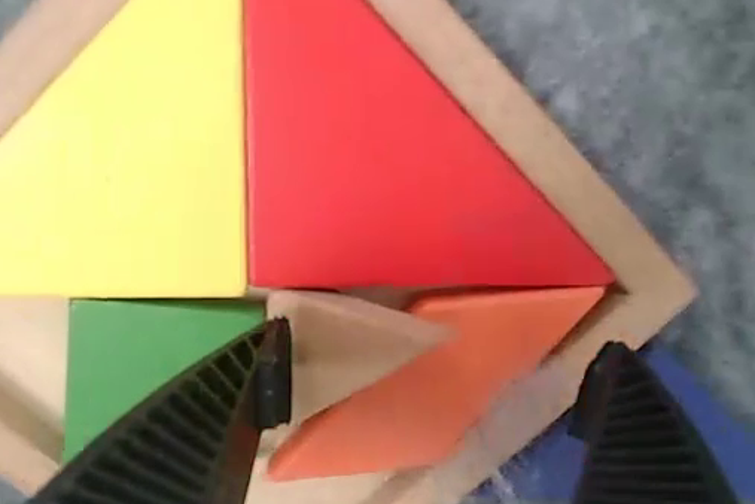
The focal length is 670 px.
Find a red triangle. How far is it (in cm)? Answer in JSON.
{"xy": [378, 187], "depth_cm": 12.0}
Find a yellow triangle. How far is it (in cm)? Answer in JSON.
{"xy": [107, 194], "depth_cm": 11.8}
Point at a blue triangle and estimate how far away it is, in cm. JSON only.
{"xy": [545, 470], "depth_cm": 13.9}
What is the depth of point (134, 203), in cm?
11.9
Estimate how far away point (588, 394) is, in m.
0.109
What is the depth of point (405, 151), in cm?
11.8
